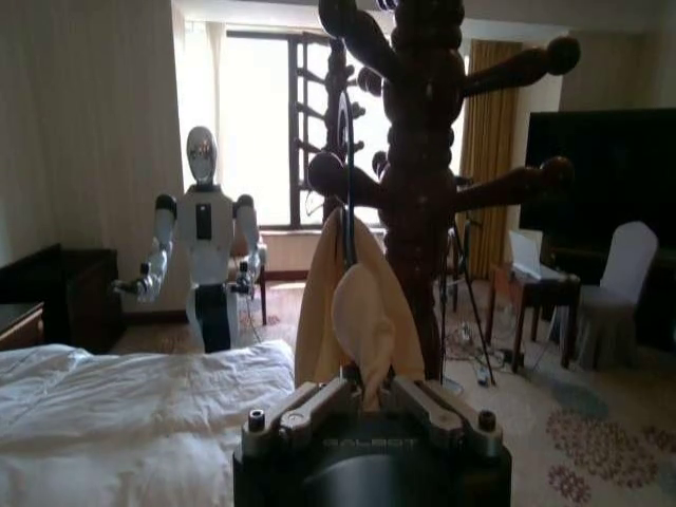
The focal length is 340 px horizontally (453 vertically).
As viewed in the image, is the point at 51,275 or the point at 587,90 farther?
the point at 587,90

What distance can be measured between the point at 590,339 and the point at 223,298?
119.64 inches

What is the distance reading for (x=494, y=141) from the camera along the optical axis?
4525 millimetres

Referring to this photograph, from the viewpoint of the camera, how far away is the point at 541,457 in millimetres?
2119

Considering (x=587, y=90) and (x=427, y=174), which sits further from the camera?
(x=587, y=90)

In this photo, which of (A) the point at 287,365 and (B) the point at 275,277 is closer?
(A) the point at 287,365

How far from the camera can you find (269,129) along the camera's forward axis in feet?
14.491

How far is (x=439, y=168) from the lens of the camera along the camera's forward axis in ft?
1.188

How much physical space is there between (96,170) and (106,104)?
462 millimetres

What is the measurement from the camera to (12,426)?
1.232 meters

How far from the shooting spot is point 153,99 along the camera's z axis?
3.155m

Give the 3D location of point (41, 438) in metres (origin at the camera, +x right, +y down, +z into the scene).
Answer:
(-1.045, 0.469, 1.186)

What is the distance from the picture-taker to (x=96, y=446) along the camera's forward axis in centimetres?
117.4

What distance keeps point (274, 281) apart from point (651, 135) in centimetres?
411.6

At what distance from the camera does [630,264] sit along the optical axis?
3036mm

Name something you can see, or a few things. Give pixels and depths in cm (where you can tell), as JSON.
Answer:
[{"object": "clothes hanger", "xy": [350, 219]}, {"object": "dark wooden coat stand", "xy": [407, 158], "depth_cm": 36.5}]

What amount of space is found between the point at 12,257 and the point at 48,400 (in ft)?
6.547

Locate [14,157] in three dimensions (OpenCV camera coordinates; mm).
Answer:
(-2608, -603, 2716)
